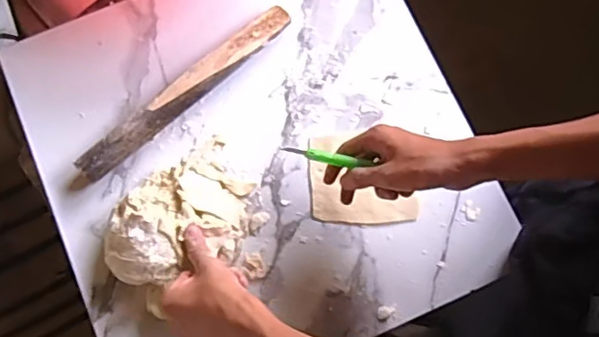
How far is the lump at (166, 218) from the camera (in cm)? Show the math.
Edges: (109, 218), (265, 218)
True size: about 17.2 cm
Size in the image = 265 - 109 = 156 px
Focal length: about 550 px
Depth = focal length * true size / size in the image = 550 * 17.2 / 156 = 60.6 cm
